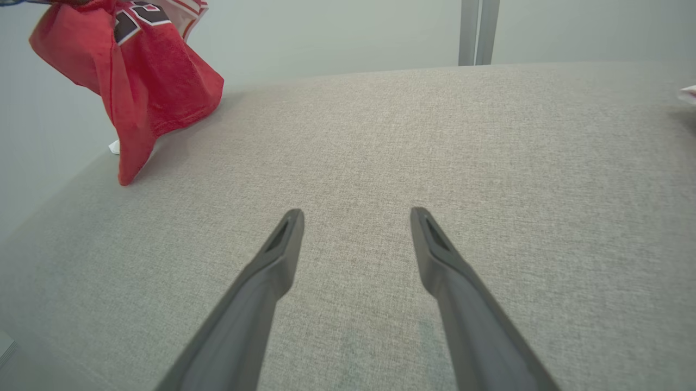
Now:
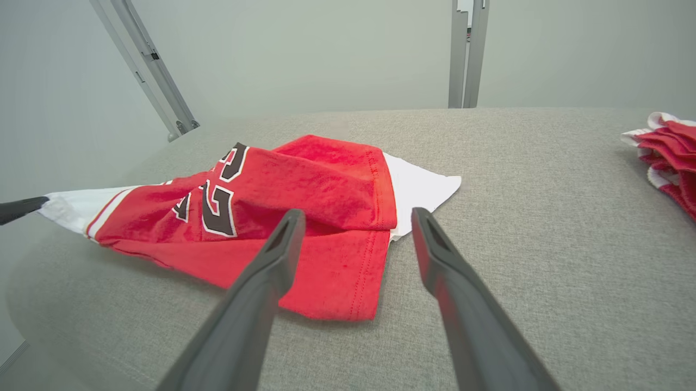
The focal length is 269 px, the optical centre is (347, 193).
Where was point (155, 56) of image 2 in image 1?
hidden
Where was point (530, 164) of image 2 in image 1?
[565, 130]
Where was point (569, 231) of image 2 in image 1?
[618, 215]
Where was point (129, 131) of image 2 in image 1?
hidden
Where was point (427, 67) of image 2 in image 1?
[435, 20]
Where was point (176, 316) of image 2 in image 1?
[142, 320]
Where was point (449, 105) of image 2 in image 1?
[460, 64]
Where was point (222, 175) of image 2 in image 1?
moved
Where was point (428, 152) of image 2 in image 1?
[437, 117]
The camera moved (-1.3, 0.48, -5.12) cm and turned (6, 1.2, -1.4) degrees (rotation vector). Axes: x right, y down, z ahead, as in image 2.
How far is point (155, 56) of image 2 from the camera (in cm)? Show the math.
In image 1: hidden, so can't triangulate
Estimated depth ~ 93.3 cm
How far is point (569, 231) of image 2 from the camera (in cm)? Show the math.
In image 1: (618, 215)
Lens distortion: too large to triangulate
Estimated depth ~ 22.3 cm
